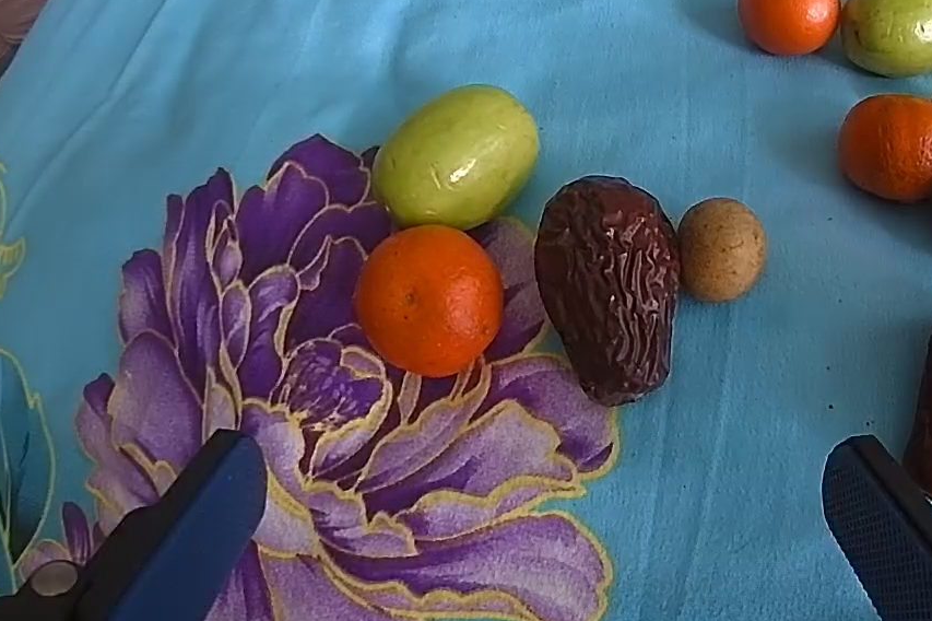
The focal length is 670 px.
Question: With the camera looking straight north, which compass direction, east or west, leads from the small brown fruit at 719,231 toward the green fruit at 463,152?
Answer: West

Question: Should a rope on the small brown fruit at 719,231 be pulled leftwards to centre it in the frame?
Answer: Yes

